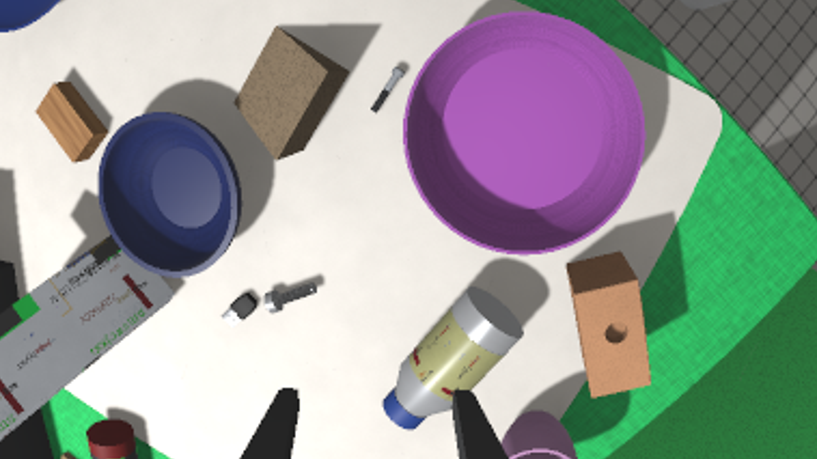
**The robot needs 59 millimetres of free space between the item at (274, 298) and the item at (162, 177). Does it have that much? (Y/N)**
N.

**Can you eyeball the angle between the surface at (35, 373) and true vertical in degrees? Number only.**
30

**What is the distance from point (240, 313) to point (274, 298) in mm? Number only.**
33

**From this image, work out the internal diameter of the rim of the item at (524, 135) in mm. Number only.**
130

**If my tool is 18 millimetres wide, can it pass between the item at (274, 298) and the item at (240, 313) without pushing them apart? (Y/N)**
N.

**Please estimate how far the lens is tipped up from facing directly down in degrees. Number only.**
18

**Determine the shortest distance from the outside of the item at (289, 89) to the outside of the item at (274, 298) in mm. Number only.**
88

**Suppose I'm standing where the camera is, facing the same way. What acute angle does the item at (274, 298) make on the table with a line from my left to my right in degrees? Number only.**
24

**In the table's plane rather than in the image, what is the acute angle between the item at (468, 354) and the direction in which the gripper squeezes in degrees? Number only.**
55

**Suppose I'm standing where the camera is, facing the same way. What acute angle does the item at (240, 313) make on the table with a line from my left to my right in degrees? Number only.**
43

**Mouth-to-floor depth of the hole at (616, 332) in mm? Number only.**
8

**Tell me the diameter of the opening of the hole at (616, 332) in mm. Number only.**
13

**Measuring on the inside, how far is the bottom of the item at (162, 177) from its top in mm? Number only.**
31

